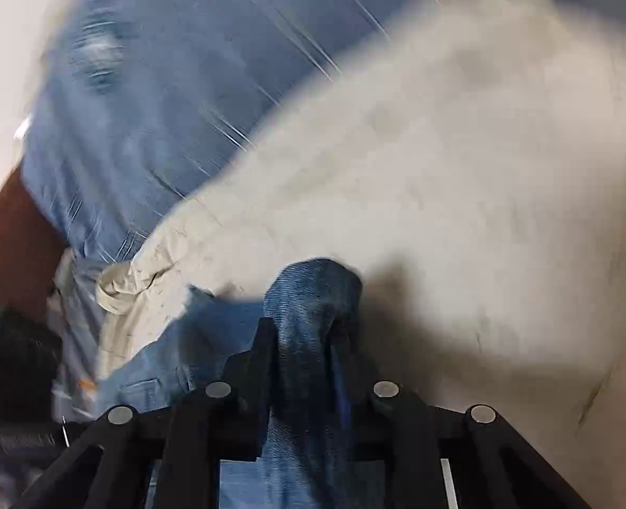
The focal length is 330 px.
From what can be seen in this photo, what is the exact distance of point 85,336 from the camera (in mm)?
564

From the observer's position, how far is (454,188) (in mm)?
154

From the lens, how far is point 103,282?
0.576 m

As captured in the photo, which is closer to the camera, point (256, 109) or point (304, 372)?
point (304, 372)

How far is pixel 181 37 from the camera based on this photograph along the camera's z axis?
0.319 metres

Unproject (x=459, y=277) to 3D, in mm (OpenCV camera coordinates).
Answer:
(64, 10, 132)

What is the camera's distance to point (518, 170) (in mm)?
131

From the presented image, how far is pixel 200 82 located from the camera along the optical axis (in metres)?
0.356

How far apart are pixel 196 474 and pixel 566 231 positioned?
0.147 meters

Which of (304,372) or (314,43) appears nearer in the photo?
(304,372)

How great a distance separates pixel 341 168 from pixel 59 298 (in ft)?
2.532

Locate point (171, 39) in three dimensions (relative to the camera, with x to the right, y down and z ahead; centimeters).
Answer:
(-17.9, -27.6, 32.3)

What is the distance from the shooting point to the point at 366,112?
24.2 cm

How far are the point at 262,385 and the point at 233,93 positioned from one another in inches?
14.44

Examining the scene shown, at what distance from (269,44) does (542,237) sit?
1.089 feet

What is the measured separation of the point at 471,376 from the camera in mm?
109

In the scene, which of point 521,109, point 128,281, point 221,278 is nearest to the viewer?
point 521,109

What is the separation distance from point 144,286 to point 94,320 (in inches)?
8.95

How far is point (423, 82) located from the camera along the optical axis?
0.206 m

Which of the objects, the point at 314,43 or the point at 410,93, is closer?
the point at 410,93

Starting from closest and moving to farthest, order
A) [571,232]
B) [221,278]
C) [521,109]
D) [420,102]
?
[571,232], [521,109], [420,102], [221,278]

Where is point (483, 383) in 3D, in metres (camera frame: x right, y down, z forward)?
(0.065, 0.049, 0.104)

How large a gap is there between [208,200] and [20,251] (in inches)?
27.50
